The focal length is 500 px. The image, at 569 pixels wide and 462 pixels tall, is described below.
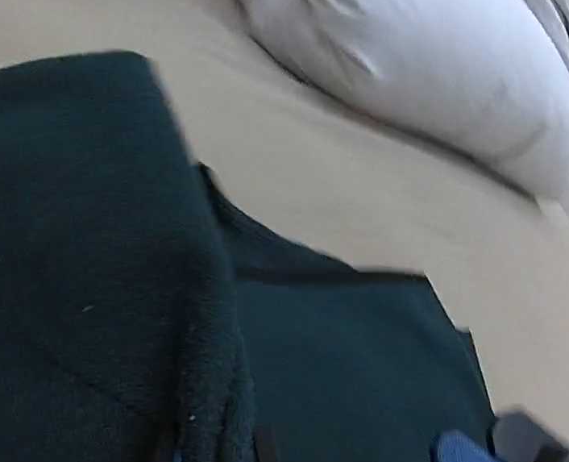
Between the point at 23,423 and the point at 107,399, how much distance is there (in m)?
0.029

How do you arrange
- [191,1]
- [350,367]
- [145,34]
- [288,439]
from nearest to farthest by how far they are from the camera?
1. [288,439]
2. [350,367]
3. [145,34]
4. [191,1]

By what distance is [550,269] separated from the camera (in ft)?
2.231

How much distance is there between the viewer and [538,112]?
55.6 centimetres

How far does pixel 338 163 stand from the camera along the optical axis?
16.55 inches

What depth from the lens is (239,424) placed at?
11.2 centimetres

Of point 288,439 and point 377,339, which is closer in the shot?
point 288,439

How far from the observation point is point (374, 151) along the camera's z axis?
0.478 metres

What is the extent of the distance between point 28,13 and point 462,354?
1.350 ft

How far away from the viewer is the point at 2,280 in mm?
135

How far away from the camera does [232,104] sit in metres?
0.384

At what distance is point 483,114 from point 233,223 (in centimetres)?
38.1

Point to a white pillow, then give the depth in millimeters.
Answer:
(405, 18), 425 millimeters

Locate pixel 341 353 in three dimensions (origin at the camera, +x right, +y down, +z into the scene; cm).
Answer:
(3.3, 6.8, 27.3)

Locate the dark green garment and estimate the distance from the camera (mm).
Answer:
(51, 268), 134 mm

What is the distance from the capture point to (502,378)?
0.395 m

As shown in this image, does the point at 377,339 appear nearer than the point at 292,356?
No

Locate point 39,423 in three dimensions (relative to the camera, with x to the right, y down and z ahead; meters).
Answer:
(-0.068, 0.053, 0.119)

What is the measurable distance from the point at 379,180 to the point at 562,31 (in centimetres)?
37.0
